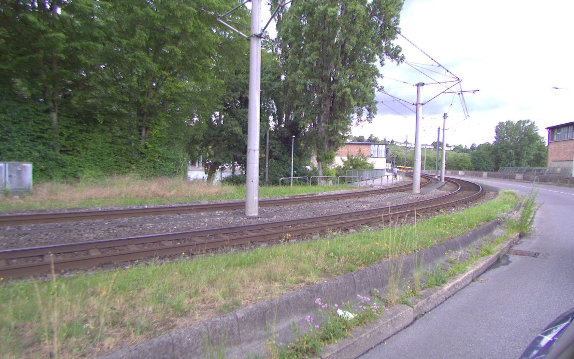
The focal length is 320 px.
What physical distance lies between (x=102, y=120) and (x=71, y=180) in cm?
463

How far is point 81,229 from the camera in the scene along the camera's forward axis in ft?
23.1

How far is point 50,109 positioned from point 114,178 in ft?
12.5

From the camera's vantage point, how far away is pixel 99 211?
32.9ft

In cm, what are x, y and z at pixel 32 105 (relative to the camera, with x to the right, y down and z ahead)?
(-1065, -297, 1355)

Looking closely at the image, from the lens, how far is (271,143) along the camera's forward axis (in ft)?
89.9

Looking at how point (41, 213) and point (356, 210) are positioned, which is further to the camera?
point (356, 210)

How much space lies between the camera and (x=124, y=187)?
12887 mm

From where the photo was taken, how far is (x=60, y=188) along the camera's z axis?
12307mm

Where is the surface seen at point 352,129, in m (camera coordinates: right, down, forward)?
(5.17, -3.76, 25.16)

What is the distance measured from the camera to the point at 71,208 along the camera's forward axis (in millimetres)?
10430

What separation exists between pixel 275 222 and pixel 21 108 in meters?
12.1

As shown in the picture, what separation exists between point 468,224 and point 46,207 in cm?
1238

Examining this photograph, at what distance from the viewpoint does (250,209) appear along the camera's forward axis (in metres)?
10.2

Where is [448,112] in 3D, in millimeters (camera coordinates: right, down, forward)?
(16544, -6532, 32822)

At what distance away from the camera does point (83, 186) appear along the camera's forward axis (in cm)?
1267

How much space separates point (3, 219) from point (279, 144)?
2119cm

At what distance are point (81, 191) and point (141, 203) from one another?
2.37m

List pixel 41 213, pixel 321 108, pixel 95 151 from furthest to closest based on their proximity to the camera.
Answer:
pixel 321 108 > pixel 95 151 > pixel 41 213

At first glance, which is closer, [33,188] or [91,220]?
[91,220]

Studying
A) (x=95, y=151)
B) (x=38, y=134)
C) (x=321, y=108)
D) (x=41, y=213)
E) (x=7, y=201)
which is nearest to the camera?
(x=41, y=213)

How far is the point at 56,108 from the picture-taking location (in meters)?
14.4
